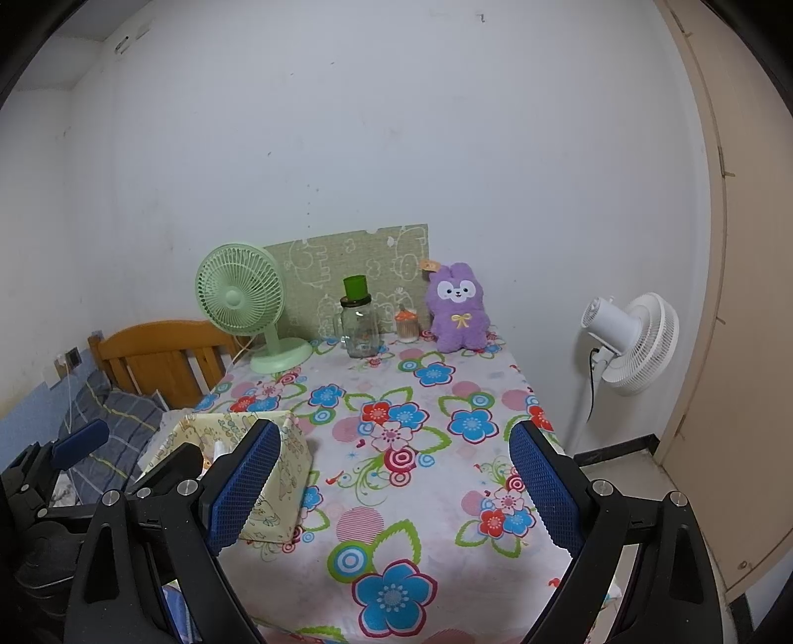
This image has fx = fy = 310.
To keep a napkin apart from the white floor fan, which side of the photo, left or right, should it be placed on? Left.
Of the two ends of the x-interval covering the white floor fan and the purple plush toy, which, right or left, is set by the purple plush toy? Left.
